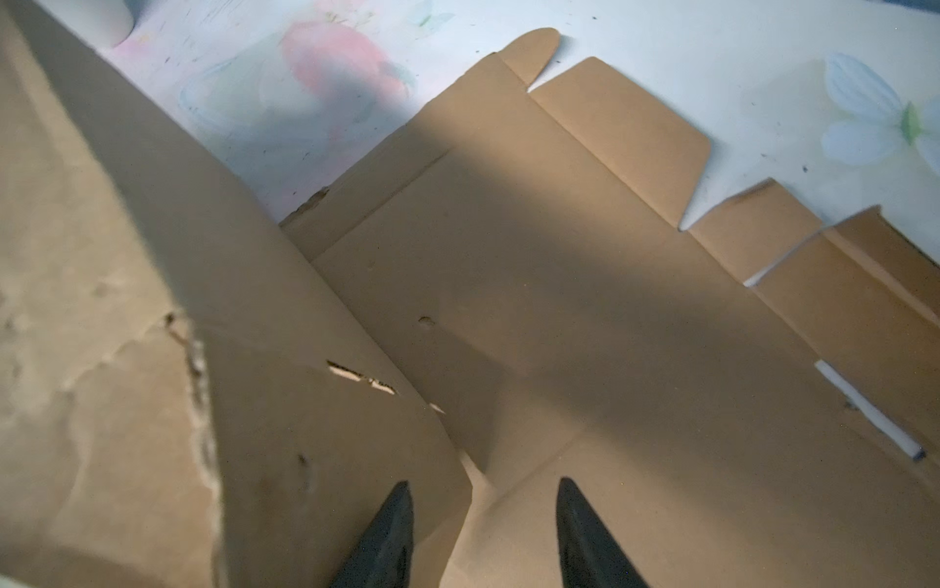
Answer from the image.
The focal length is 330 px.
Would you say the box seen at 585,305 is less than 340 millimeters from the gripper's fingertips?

yes

